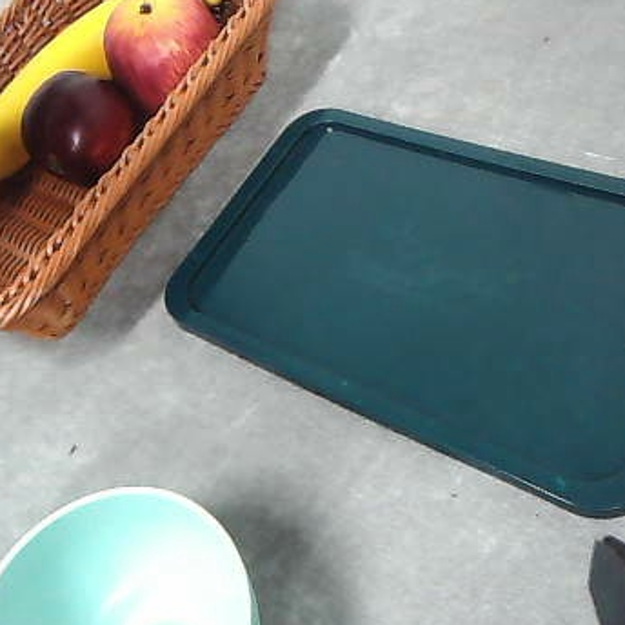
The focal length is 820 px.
What's the planar correction from the current tool axis to the red-orange fruit at (158, 42), in inches? Don't use digits. three inches left; three inches up
What's the planar correction from the current tool axis to the dark purple fruit at (75, 120), in inches? Don't use digits. five inches left; one inch up
Determine whether the dark teal tray at (476, 306) is positioned to the right of the gripper in the frame. (yes/no) yes
